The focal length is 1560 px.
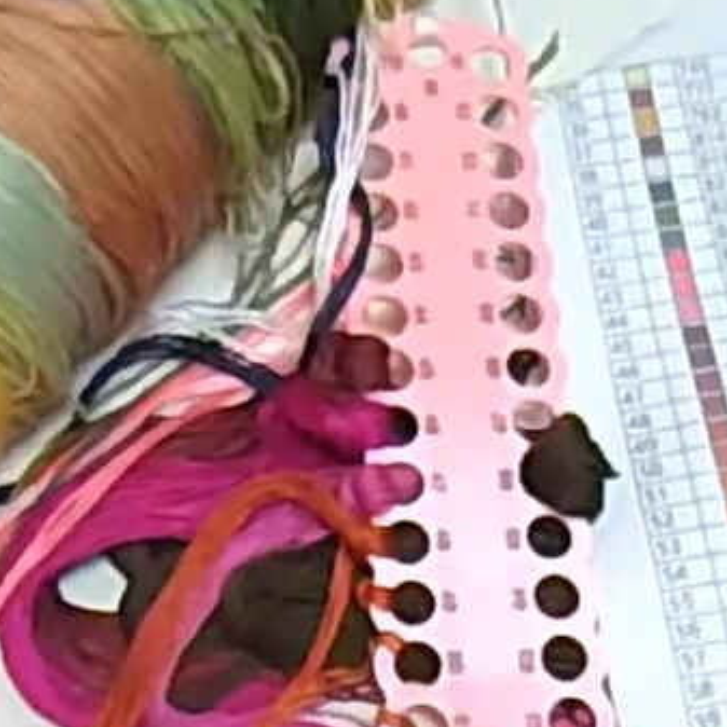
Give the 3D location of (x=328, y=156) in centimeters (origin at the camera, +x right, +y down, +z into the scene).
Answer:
(-1.0, -5.7, 43.1)

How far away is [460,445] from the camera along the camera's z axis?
40.3cm

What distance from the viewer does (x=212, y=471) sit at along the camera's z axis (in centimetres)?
40.9

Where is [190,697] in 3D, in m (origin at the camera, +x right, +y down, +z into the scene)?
(-0.043, 0.084, 0.386)

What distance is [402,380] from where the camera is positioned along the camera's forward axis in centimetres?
41.0

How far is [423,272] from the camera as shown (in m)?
0.423

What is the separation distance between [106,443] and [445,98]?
13.6 cm

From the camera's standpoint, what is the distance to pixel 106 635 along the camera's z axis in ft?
1.295

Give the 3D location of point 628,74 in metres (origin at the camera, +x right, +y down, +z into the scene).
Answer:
(0.078, -0.085, 0.471)

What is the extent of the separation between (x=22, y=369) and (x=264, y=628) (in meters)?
0.087

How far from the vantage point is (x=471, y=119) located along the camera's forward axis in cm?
44.4

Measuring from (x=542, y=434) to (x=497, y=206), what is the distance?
69 mm

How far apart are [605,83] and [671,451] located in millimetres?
119

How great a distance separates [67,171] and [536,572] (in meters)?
0.152

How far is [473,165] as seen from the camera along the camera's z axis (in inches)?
17.16

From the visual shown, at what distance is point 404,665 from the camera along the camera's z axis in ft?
1.243

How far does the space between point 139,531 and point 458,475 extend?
8.3 cm

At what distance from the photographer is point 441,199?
43.2 cm
